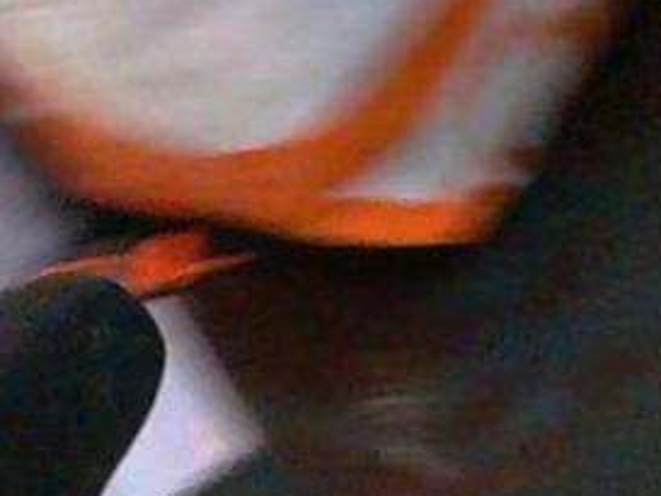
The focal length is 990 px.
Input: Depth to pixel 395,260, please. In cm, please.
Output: Maybe 35.6 cm.
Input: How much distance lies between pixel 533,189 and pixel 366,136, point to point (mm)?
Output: approx 81 mm
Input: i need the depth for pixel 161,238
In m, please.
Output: Approximately 0.393 m.
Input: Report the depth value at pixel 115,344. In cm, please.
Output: Roughly 9.3 cm.
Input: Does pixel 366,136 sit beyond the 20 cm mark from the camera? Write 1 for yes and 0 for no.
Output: 1
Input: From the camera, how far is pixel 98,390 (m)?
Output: The camera is 0.088 m from pixel 98,390.
